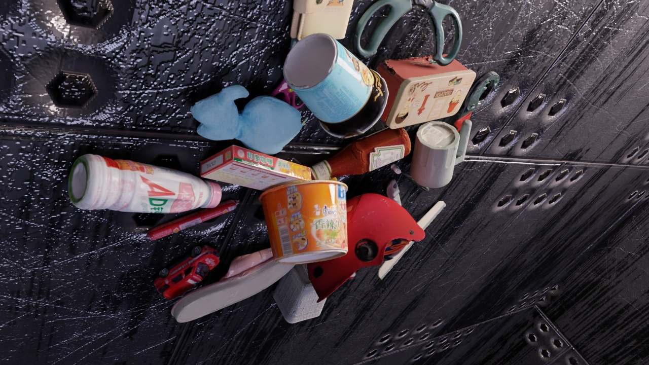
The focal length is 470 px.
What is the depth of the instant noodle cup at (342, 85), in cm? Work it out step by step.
Opposite edges: (290, 50), (378, 120)
Actual size ≈ 14.8 cm
Size in pixels = √((378 − 290)² + (120 − 50)²) = 112 px
Depth = focal length × actual size ÷ size in pixels = 470 × 14.8 ÷ 112 = 62.1 cm
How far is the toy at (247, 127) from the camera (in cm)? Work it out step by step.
Opposite edges: (193, 104), (299, 131)
Actual size ≈ 14.9 cm
Size in pixels = √((299 − 193)² + (131 − 104)²) = 109 px
Depth = focal length × actual size ÷ size in pixels = 470 × 14.9 ÷ 109 = 64.2 cm
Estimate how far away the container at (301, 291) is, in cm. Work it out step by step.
Opposite edges: (290, 270), (317, 316)
Actual size ≈ 11.6 cm
Size in pixels = √((317 − 290)² + (316 − 270)²) = 53 px
Depth = focal length × actual size ÷ size in pixels = 470 × 11.6 ÷ 53 = 102.9 cm
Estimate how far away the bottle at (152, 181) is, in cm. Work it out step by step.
Opposite edges: (68, 180), (221, 189)
Actual size ≈ 20.6 cm
Size in pixels = √((221 − 68)² + (189 − 180)²) = 153 px
Depth = focal length × actual size ÷ size in pixels = 470 × 20.6 ÷ 153 = 63.3 cm
